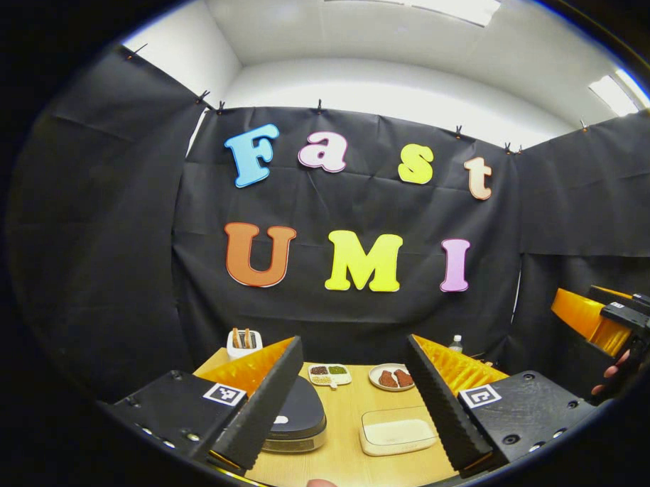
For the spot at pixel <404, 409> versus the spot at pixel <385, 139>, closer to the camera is the spot at pixel <404, 409>.
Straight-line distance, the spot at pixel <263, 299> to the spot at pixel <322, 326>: 11.4in.
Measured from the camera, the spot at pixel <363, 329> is 37.3in away.
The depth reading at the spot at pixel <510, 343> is 29.6in.
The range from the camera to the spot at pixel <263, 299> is 36.7in.
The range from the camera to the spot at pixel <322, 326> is 36.8in.
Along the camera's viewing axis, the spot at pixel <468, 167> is 36.0in out.
